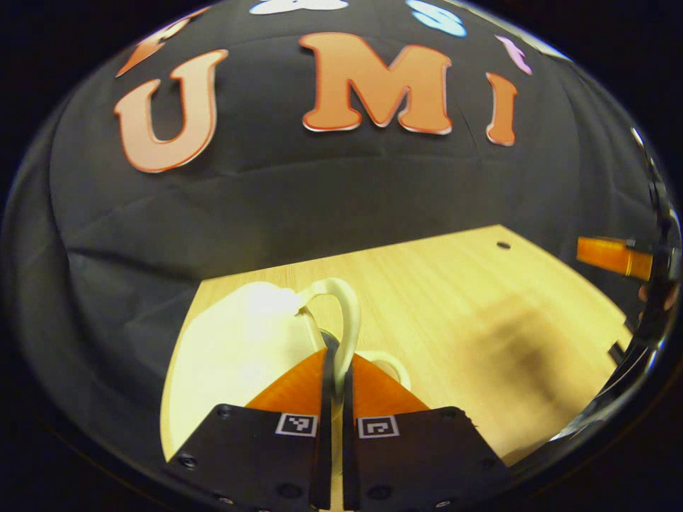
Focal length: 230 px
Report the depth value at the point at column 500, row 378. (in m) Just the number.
0.30
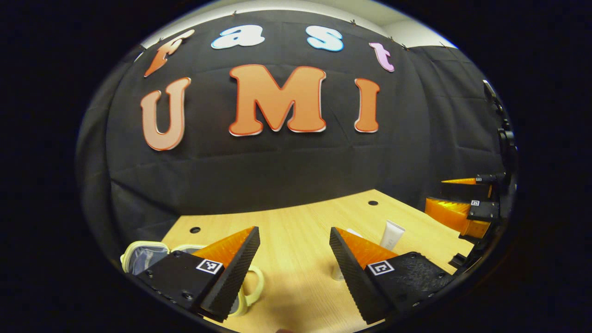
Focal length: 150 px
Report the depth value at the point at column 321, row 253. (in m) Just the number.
0.37
